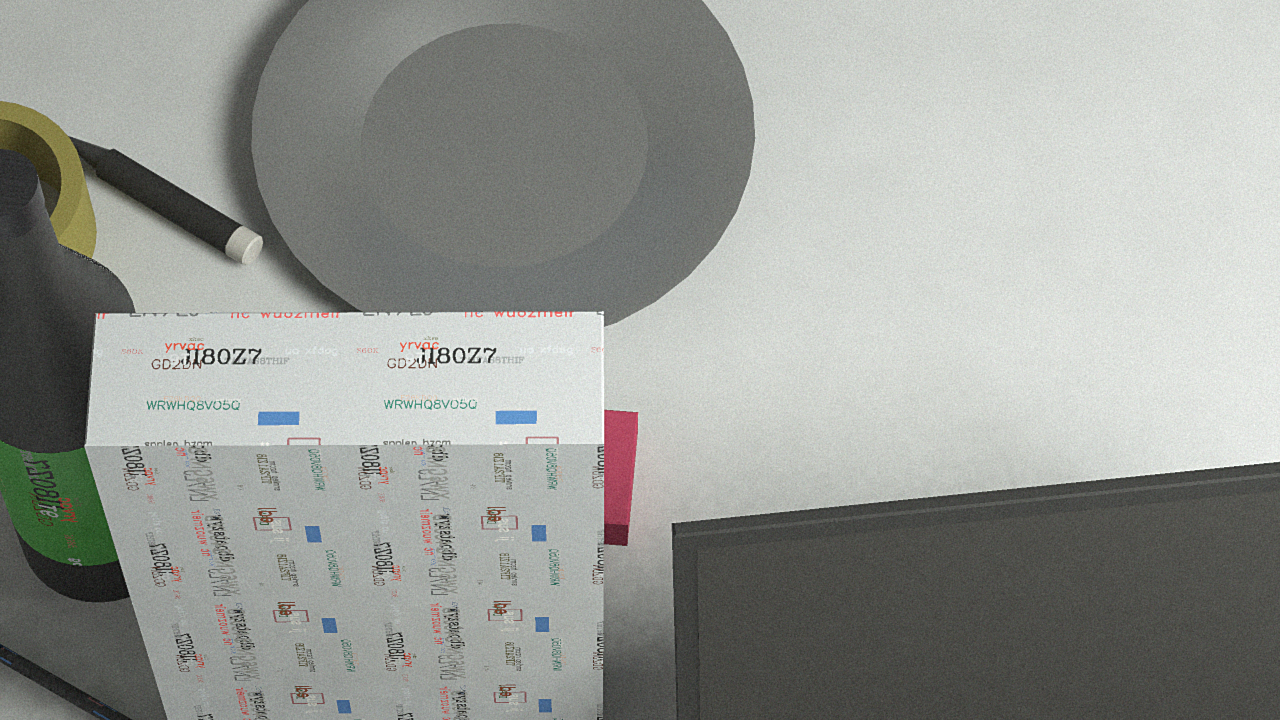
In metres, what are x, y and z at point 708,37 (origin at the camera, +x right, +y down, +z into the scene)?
(0.034, -0.159, 1.607)

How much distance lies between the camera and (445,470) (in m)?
1.19

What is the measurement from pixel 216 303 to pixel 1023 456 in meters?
0.39

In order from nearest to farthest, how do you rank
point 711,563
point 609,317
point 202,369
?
point 202,369, point 711,563, point 609,317

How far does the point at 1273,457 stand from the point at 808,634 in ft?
1.00

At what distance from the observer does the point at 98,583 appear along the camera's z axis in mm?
1461

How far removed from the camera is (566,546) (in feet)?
4.11

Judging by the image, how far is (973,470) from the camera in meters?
1.51

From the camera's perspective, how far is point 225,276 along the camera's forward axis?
156.0cm

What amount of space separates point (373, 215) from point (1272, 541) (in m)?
0.48

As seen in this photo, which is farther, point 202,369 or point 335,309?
point 335,309

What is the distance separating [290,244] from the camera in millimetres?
1546

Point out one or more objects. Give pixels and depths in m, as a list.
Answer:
- marker (171, 202): 1.561 m
- box (358, 510): 1.221 m

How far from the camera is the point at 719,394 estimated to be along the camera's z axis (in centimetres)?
153.3

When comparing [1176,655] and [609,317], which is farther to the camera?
[609,317]

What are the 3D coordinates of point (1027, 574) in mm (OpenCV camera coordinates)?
(156, 87, 1319)

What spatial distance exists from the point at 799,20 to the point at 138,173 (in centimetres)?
33.7

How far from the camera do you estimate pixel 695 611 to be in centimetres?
131.2
